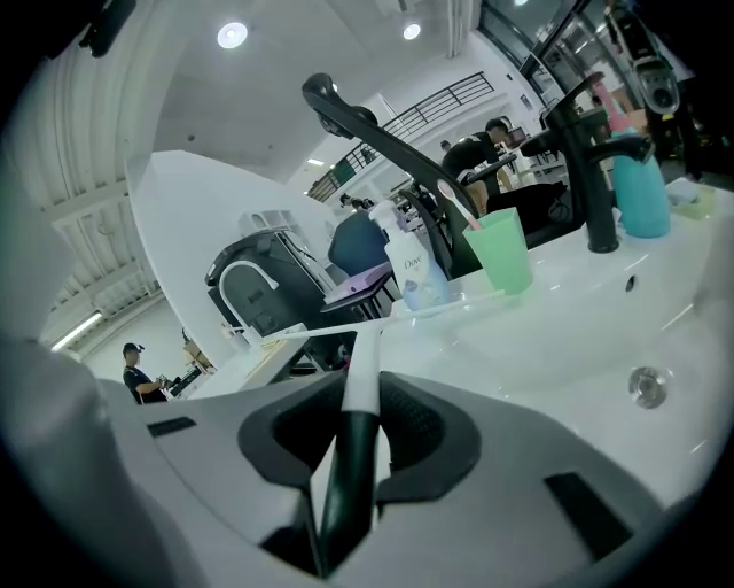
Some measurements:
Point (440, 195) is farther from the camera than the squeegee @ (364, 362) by 195 mm.
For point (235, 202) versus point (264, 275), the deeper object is point (235, 202).
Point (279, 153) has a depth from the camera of 4291 mm.
